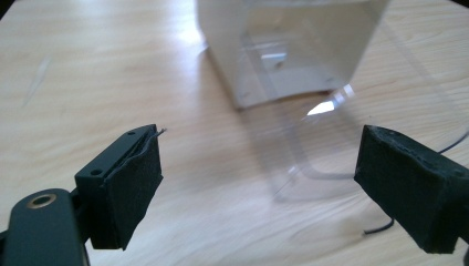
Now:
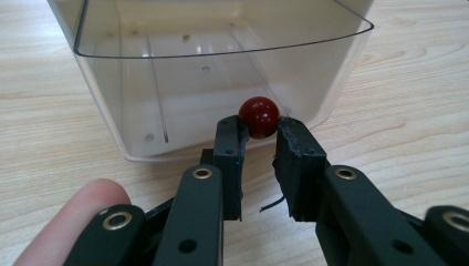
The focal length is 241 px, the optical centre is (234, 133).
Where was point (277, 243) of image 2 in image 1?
[318, 138]
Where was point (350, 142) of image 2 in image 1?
[358, 91]
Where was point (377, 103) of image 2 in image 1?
[375, 69]
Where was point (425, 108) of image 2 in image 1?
[409, 71]
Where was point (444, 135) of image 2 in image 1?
[422, 87]
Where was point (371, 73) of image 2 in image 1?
[370, 51]
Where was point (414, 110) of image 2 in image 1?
[401, 73]
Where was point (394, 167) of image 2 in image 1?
[387, 104]
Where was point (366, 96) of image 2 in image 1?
[367, 65]
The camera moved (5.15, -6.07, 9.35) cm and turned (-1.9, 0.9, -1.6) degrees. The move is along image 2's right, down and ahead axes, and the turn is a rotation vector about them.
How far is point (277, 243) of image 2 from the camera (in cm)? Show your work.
In image 1: (318, 138)
Lens distortion: small
With the camera's turn undone = (318, 138) rotated by (1.9, -0.9, 1.6) degrees = (314, 132)
Shift in y = 132 - 243 = -111 px
Pixels from centre = 132 - 133 = -1 px
Depth = (focal length * move down - pixels from centre * move ahead) / shift = (241 * (-6.07) - (-1) * 9.35) / (-111) = (-1462.87 - (-9.35)) / (-111) = -1453.52 / (-111) = 13.1 cm
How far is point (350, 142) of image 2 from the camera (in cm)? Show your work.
In image 1: (358, 91)
Lens distortion: small
With the camera's turn undone = (358, 91) rotated by (1.9, -0.9, 1.6) degrees = (355, 87)
Shift in y = 87 - 142 = -55 px
Pixels from centre = 87 - 133 = -46 px
Depth = (focal length * move down - pixels from centre * move ahead) / shift = (241 * (-6.07) - (-46) * 9.35) / (-55) = (-1462.87 - (-430.1)) / (-55) = -1032.77 / (-55) = 18.8 cm
